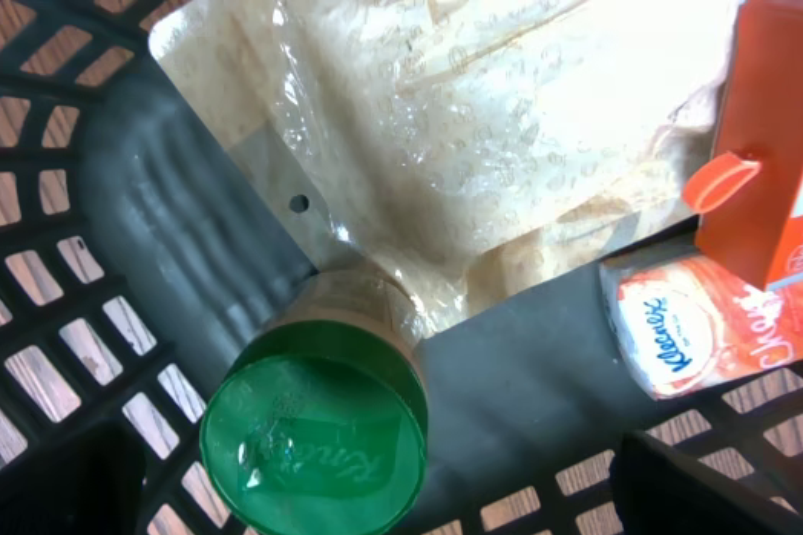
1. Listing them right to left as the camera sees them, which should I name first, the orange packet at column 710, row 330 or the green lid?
The orange packet
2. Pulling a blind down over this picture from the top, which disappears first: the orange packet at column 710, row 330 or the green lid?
The orange packet
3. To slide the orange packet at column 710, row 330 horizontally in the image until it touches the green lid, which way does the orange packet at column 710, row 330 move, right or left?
Left
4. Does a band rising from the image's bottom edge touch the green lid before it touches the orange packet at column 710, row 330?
Yes
